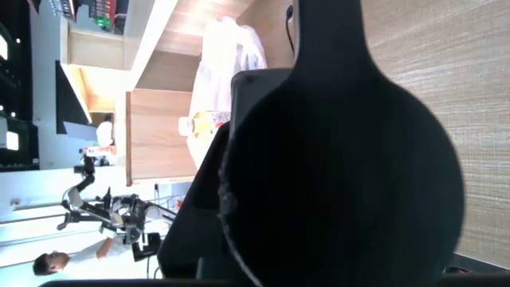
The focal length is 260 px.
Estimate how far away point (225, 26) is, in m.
0.546
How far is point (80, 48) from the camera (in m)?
0.850
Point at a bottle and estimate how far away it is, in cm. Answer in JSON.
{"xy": [199, 127], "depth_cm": 57.0}
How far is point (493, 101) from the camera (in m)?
0.252
